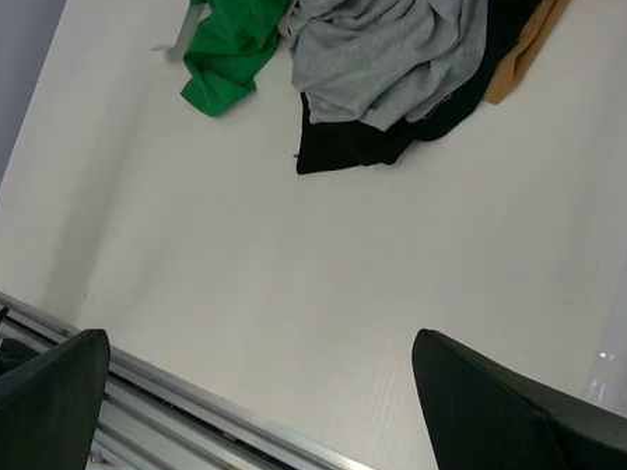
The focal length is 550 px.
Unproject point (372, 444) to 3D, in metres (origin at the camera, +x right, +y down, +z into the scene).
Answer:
(0.045, 0.160, 0.414)

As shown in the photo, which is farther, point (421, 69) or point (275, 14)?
point (275, 14)

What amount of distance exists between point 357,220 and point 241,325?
14.4 cm

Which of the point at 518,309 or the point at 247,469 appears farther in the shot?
the point at 247,469

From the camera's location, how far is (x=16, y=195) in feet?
2.509

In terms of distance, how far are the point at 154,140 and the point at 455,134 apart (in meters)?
0.353

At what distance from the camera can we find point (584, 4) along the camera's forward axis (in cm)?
42.9

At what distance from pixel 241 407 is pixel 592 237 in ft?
1.013

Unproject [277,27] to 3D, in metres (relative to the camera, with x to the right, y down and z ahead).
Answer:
(-0.035, -0.200, 0.539)

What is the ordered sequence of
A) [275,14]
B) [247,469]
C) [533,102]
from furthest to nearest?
1. [275,14]
2. [247,469]
3. [533,102]

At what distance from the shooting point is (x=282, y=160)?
20.94 inches

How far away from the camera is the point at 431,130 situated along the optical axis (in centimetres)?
45.1

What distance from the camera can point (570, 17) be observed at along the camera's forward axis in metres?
0.431

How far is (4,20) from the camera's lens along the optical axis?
31.56 inches

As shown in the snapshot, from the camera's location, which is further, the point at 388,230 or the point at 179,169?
the point at 179,169

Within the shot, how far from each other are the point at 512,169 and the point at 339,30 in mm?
187

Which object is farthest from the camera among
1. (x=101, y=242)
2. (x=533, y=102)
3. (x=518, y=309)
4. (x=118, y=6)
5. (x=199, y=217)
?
(x=118, y=6)

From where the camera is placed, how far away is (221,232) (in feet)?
1.787

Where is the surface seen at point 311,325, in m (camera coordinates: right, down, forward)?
(-0.002, 0.077, 0.467)

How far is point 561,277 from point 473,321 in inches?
2.56

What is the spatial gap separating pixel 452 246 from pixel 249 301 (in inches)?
7.47

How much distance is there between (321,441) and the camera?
0.435 metres

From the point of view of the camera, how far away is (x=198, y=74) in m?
0.573
